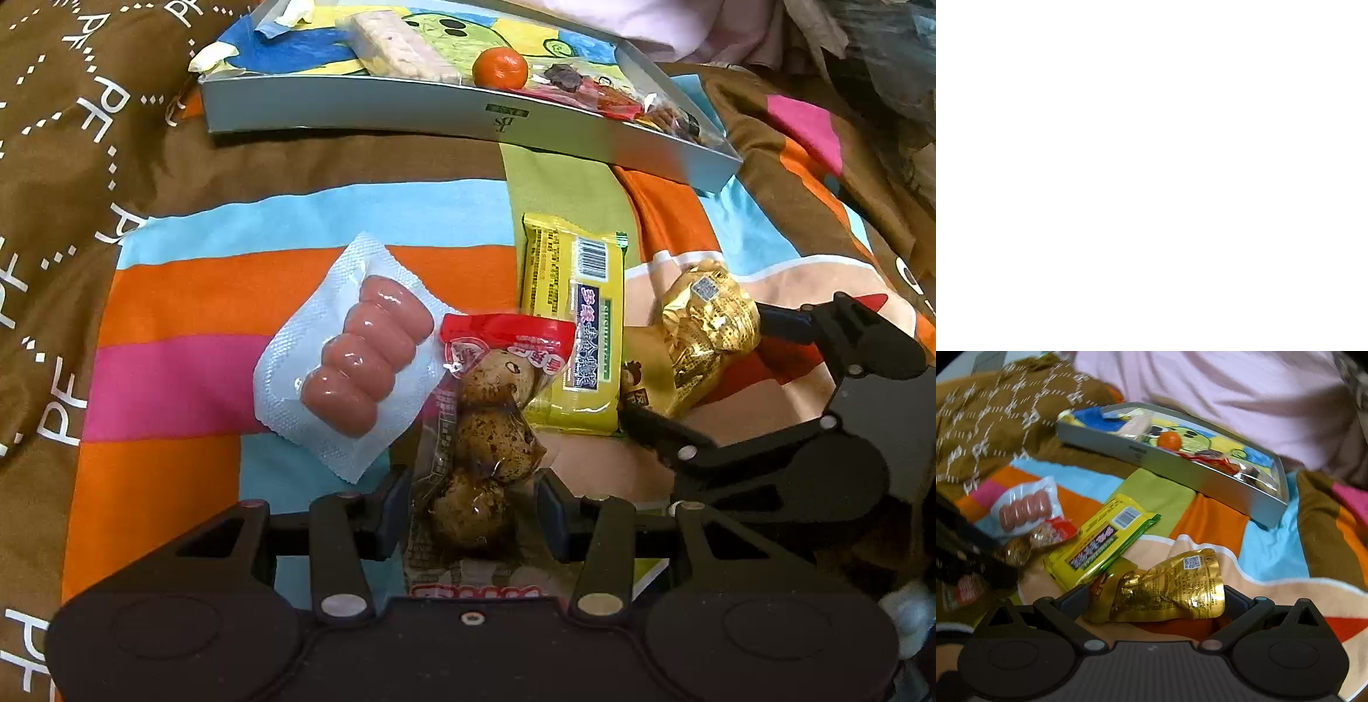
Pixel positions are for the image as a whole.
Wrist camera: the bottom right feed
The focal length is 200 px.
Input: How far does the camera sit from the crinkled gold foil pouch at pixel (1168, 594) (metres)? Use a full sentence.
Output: From the viewpoint of this photo, the crinkled gold foil pouch at pixel (1168, 594) is 0.141 metres away.
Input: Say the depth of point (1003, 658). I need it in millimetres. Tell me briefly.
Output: In camera coordinates, point (1003, 658) has a depth of 38 millimetres.
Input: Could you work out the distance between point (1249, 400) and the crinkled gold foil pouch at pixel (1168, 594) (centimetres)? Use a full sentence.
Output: The estimated distance from the crinkled gold foil pouch at pixel (1168, 594) to point (1249, 400) is 42.4 centimetres.
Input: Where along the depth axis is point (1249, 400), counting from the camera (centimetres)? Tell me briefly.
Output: Point (1249, 400) is at a depth of 31.4 centimetres.
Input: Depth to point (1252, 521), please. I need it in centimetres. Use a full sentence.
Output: In this image, the depth of point (1252, 521) is roughly 21.1 centimetres.
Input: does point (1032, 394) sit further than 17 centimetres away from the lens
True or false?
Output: true
